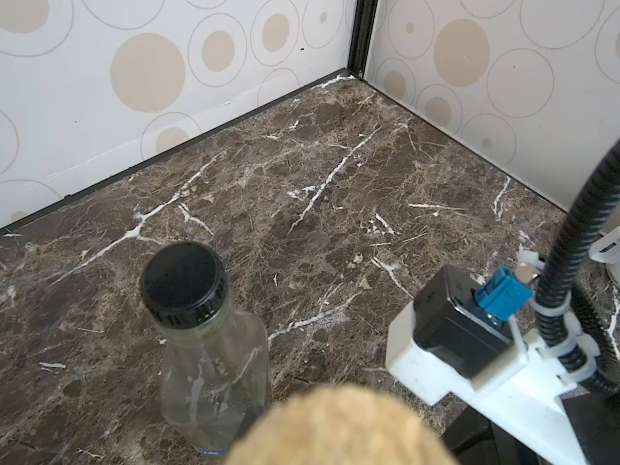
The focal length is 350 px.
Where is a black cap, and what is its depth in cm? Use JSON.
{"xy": [184, 283], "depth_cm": 12.3}
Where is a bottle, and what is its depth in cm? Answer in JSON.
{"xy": [216, 385], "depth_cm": 16.8}
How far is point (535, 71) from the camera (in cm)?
55.1
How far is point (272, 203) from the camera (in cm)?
50.3
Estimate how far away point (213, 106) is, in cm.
60.2
